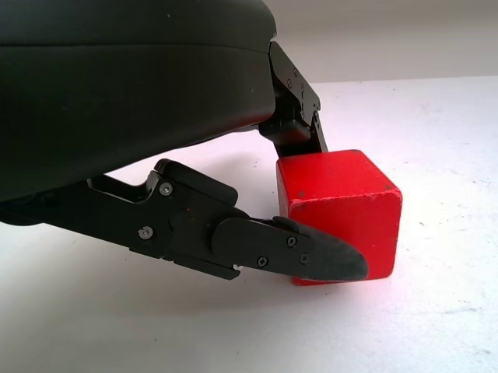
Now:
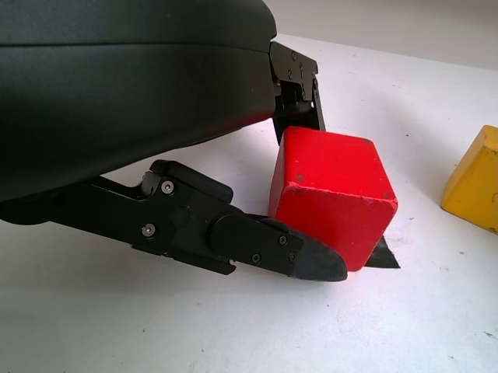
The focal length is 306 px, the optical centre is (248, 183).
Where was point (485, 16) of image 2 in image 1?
out of view
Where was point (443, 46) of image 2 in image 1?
out of view
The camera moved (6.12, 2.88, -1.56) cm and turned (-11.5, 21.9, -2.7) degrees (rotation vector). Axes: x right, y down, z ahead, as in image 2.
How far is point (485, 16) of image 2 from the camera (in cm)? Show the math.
In image 1: out of view, so can't triangulate
Depth by eye: about 40.8 cm
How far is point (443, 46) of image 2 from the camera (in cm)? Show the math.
In image 1: out of view, so can't triangulate
Depth by eye: about 42.8 cm
